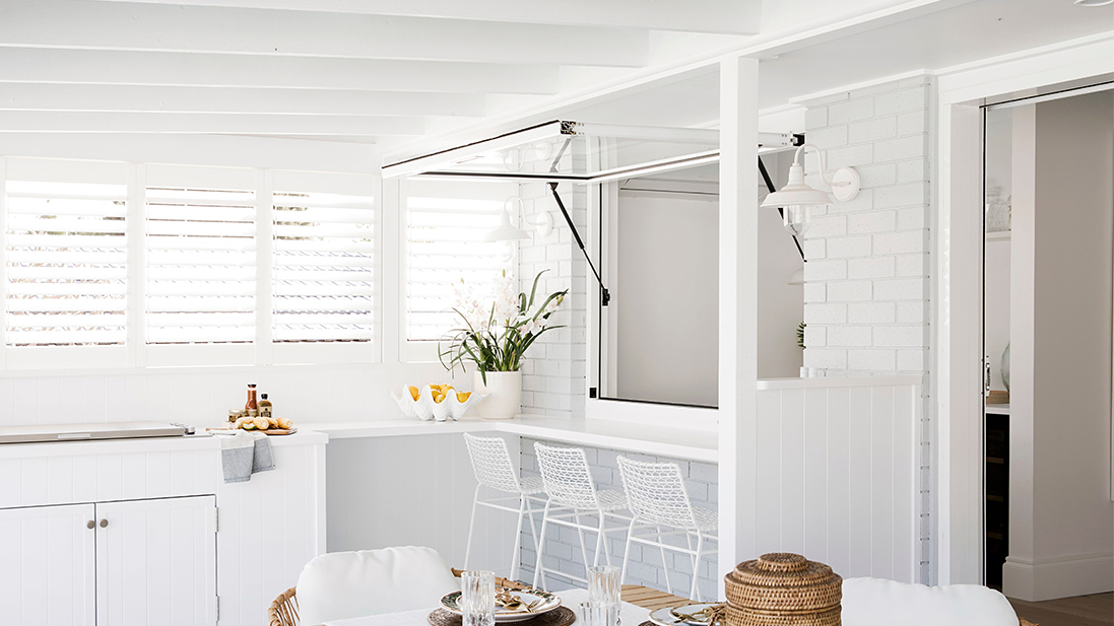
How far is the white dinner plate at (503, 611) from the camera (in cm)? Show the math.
Edges: (439, 603), (560, 603)
Physical span ≈ 27.0 cm
Span in the image = 560 - 439 = 121 px
Focal length ≈ 1210 px
Depth = focal length · physical span / span in the image = 1210 · 27.0 / 121 = 270.0 cm
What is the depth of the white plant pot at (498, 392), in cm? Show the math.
Edges: (497, 371), (497, 419)
Physical span ≈ 25.8 cm
Span in the image = 419 - 371 = 48 px
Depth = focal length · physical span / span in the image = 1210 · 25.8 / 48 = 650.4 cm
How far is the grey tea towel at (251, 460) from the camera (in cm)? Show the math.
Edges: (221, 458), (273, 458)
Physical span ≈ 22.3 cm
Span in the image = 273 - 221 = 52 px
Depth = focal length · physical span / span in the image = 1210 · 22.3 / 52 = 518.9 cm
